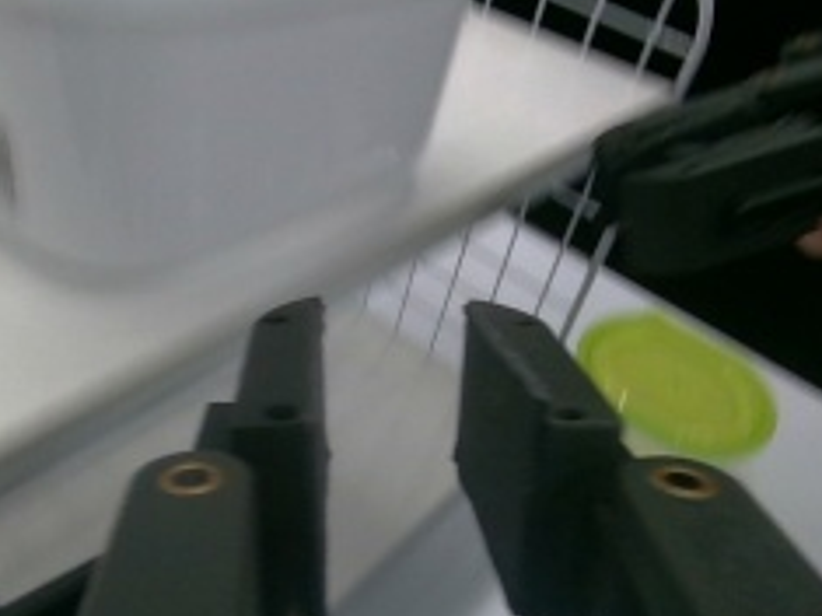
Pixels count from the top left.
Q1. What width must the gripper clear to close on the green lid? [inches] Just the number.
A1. 4.2

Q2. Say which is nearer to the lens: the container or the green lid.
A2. container

